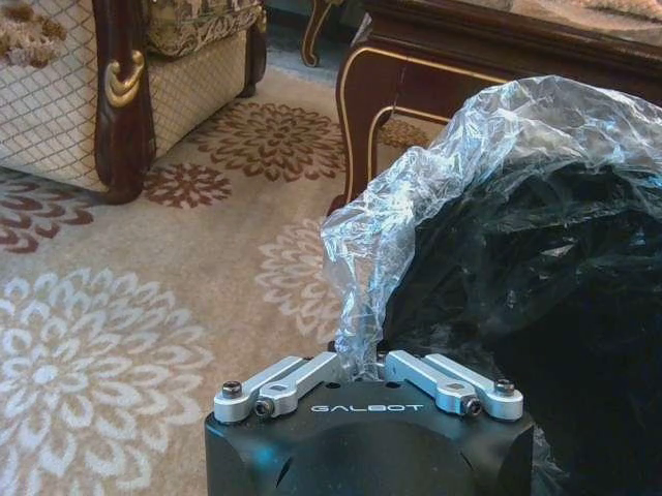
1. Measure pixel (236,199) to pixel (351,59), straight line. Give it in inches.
Roughly 17.6in.
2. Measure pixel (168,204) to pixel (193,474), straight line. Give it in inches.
Roughly 25.0in.
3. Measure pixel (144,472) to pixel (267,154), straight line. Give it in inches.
Roughly 36.8in.
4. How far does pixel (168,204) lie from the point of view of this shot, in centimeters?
Roughly 96.6cm.
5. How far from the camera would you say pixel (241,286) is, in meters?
Roughly 0.800m from the viewpoint.
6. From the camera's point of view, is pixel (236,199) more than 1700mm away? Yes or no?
No.
